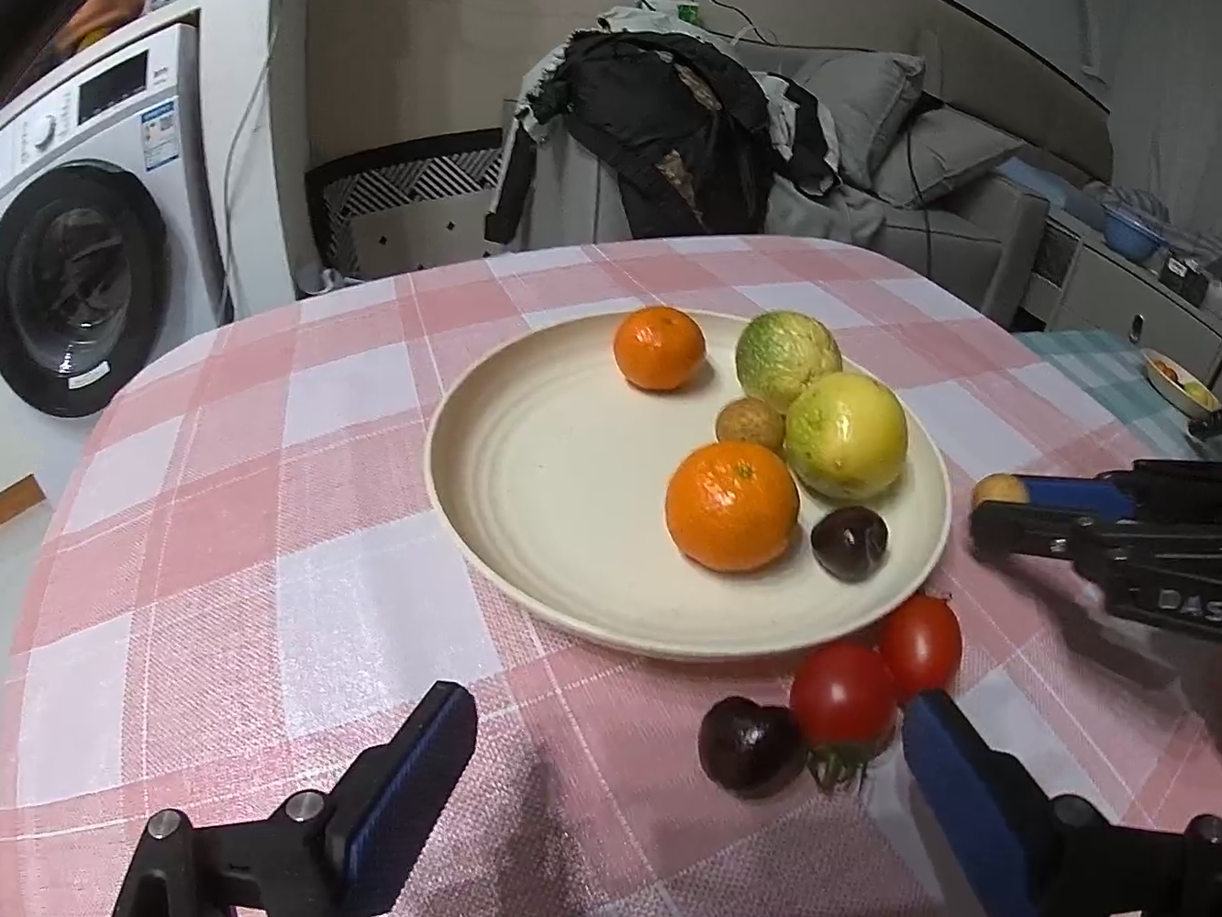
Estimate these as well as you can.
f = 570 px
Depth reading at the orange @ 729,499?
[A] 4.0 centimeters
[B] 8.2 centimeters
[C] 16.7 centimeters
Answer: [C] 16.7 centimeters
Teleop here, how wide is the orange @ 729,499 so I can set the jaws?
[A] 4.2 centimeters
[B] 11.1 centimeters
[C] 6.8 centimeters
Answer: [A] 4.2 centimeters
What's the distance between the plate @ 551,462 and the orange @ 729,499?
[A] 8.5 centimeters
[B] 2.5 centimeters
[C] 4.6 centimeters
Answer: [A] 8.5 centimeters
